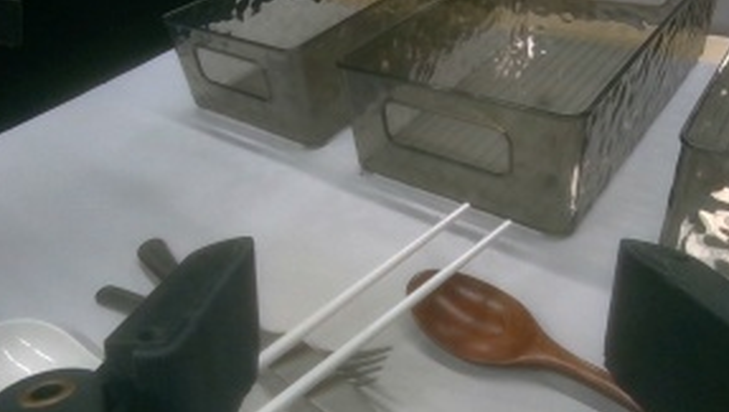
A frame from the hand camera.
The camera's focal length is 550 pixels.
[INFO] proximity winner point 676,57 vs point 224,324: point 224,324
[INFO] depth of point 664,115: 372 mm
[INFO] depth to point 72,148: 465 mm
[INFO] closer: point 372,357 or point 590,372: point 590,372
[INFO] point 3,400 camera range: 61 mm
